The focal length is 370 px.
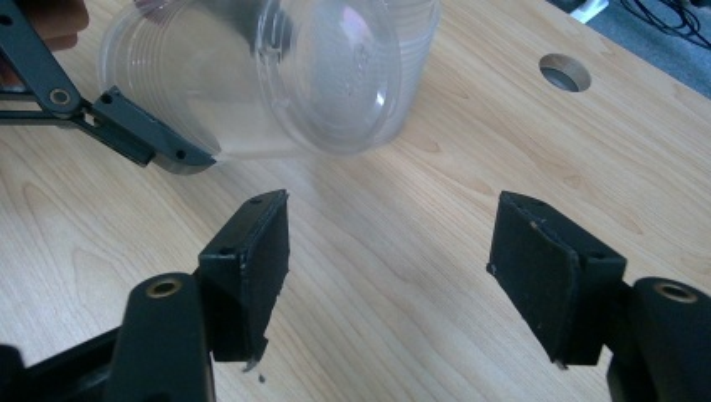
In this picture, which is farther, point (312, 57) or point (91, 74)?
point (91, 74)

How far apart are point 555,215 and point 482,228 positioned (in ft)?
0.546

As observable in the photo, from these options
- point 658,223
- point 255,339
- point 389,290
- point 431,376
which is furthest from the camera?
point 658,223

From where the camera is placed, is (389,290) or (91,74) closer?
(389,290)

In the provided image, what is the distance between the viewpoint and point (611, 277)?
0.068m

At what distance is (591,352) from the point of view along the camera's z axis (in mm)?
73

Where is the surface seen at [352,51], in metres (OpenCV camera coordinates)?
(-0.001, -0.042, 0.101)

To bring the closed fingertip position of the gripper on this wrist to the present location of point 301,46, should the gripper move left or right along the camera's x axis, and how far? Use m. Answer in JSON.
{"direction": "left", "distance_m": 0.023}

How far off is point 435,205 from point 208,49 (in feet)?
0.602

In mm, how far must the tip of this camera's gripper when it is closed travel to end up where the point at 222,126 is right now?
58

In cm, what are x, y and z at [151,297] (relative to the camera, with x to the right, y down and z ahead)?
(-3.6, 1.7, 6.4)

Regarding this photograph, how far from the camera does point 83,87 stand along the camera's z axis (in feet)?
0.847

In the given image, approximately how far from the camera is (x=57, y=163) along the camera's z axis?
23.2 centimetres

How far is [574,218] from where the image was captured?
0.854ft

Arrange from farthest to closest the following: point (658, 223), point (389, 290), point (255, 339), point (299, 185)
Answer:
point (658, 223) > point (299, 185) > point (389, 290) > point (255, 339)

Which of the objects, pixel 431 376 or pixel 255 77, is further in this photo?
pixel 431 376

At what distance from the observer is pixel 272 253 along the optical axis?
85mm

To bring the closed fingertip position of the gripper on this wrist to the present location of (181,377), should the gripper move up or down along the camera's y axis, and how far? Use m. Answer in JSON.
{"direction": "down", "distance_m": 0.017}

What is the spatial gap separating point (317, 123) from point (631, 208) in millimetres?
278

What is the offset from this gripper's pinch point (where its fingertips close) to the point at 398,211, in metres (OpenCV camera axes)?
(0.020, 0.001, 0.133)

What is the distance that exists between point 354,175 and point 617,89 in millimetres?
269

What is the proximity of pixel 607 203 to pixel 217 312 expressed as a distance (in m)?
0.295

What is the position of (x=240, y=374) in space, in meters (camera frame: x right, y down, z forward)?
(-0.059, 0.091, 0.189)

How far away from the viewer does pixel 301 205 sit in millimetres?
239

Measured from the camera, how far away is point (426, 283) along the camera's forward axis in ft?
0.735

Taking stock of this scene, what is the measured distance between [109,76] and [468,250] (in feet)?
0.689

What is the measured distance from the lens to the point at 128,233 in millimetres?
216
